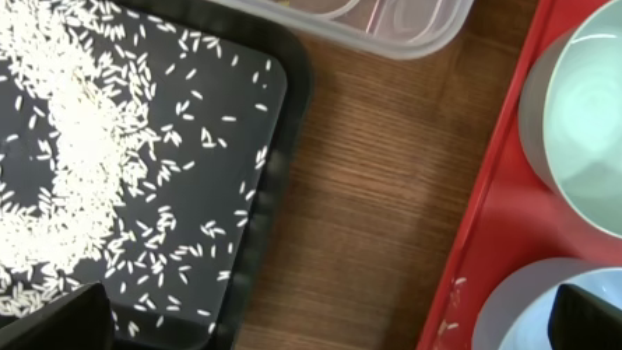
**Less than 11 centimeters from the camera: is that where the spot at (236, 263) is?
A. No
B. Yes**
A

